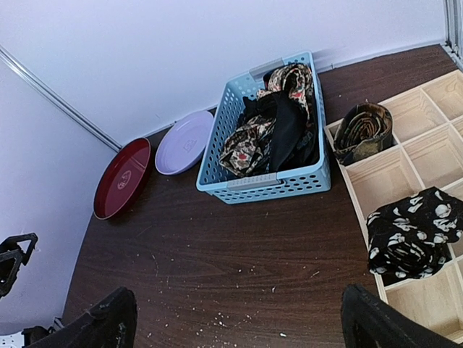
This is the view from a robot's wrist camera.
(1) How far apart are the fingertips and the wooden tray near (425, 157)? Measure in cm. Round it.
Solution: The distance from the fingertips to the wooden tray near (425, 157) is 35 centimetres.
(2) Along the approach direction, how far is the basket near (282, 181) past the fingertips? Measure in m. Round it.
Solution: The remaining forward travel before the fingers are even with the basket near (282, 181) is 0.25 metres.
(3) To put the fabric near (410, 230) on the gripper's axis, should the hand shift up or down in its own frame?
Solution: In the end effector's frame, the vertical direction toward the fabric near (410, 230) is down.
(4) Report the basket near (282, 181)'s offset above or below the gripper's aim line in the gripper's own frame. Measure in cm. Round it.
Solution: The TCP, moving up or down in the tool frame to center on the basket near (282, 181), needs to go 6 centimetres down.
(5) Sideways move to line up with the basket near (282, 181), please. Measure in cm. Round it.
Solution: Measured sideways from the fingers, the position of the basket near (282, 181) is 7 centimetres right.
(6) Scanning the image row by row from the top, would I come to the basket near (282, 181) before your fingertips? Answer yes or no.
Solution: Yes.
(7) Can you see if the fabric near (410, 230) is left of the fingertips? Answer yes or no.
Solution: No.
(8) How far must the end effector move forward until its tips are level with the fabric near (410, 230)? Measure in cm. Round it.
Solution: In the pointing direction, the distance still to close between the jaws and the fabric near (410, 230) is 9 centimetres.
